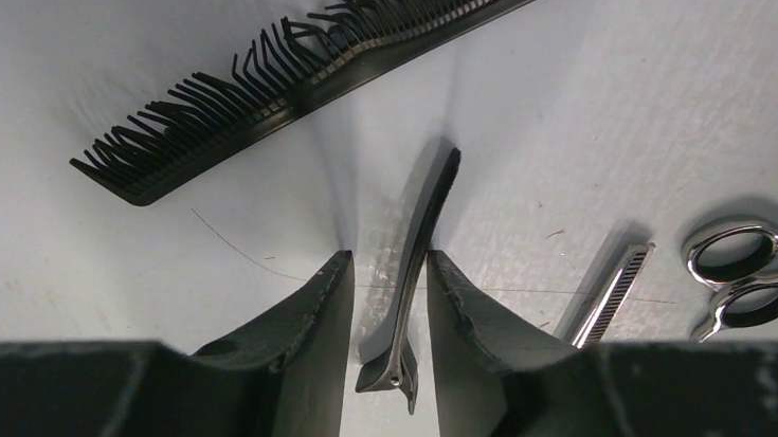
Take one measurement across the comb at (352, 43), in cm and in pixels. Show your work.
Physical span: about 1.9 cm
Edges: (332, 4), (371, 78)
Span in the image = sqrt((371 - 332)^2 + (78 - 4)^2) = 84 px
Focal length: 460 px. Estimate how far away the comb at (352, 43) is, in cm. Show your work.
Depth = focal length * physical span / span in the image = 460 * 1.9 / 84 = 10.4 cm
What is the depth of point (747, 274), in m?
0.149
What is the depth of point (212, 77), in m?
0.113
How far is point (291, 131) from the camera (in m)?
0.126
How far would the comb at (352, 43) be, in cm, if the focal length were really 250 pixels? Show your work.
Depth = focal length * physical span / span in the image = 250 * 1.9 / 84 = 5.7 cm
